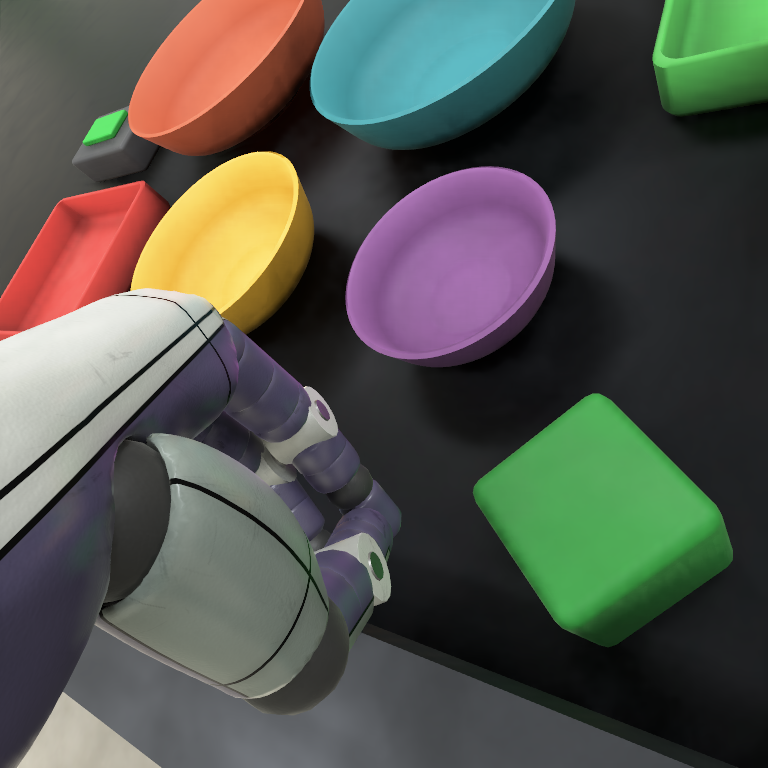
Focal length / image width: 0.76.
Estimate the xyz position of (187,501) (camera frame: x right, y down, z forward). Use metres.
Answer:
(-0.026, 0.016, 0.080)

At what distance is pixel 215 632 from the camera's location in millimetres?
84

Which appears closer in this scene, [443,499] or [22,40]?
[443,499]

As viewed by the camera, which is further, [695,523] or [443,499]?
[443,499]

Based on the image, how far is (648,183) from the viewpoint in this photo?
25.5 centimetres

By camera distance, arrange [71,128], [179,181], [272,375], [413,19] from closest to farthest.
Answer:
[272,375] → [413,19] → [179,181] → [71,128]

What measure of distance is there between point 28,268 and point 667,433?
1.731 ft

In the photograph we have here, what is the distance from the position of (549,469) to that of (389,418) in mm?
112

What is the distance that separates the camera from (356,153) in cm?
37.9

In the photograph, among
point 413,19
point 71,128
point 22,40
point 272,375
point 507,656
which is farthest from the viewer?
point 22,40

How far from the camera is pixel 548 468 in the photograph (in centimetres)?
16.9

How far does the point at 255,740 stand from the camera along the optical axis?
7.03 inches

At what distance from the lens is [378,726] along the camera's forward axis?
162 millimetres

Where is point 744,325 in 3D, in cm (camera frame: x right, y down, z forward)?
(12.6, -2.0, 20.8)

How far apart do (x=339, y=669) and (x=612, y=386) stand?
15.8 centimetres

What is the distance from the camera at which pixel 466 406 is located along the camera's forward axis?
0.25 meters

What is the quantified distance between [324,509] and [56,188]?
0.57m

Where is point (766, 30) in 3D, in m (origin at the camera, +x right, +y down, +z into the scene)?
(0.164, -0.151, 0.254)

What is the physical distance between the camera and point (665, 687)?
174 mm

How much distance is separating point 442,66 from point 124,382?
343 mm

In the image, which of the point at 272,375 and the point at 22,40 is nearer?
the point at 272,375

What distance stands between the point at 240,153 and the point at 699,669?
1.441ft

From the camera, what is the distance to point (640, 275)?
0.779 feet
